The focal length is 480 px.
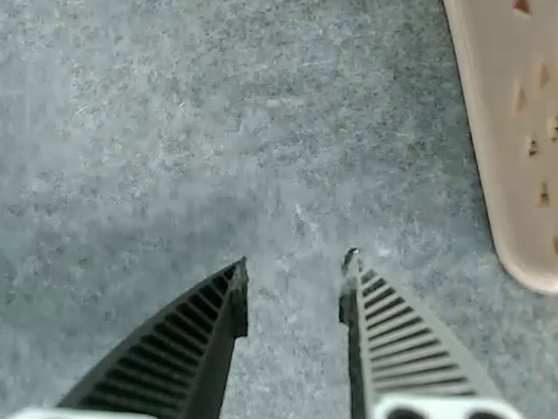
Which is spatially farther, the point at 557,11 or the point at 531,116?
the point at 531,116

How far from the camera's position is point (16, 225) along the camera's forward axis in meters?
0.19

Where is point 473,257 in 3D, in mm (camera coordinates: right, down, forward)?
(71, 18, 178)

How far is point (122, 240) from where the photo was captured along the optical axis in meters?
0.19

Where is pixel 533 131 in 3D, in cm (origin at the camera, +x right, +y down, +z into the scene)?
(7.8, -2.4, 14.9)

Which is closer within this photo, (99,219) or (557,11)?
(557,11)

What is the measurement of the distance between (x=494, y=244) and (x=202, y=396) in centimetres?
12.8

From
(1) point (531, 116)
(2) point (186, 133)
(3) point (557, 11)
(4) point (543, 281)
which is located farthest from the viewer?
(2) point (186, 133)

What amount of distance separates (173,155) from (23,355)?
94 millimetres

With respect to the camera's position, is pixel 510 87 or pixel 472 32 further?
pixel 472 32

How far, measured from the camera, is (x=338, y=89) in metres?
0.19

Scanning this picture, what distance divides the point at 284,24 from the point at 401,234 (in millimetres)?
99

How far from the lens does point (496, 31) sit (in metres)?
0.16

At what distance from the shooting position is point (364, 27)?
198 mm

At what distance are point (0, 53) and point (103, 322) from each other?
12.5cm

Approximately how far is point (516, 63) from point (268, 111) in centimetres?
8.9

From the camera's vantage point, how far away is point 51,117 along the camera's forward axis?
199 mm

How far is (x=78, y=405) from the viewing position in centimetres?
7.8

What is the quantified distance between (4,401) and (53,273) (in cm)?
4.9

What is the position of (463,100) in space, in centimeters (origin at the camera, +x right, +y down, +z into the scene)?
(7.3, -4.3, 19.0)

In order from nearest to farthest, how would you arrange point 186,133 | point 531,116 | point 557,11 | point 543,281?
point 557,11
point 531,116
point 543,281
point 186,133

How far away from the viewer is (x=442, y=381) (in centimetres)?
7.8

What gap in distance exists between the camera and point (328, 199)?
0.18 meters
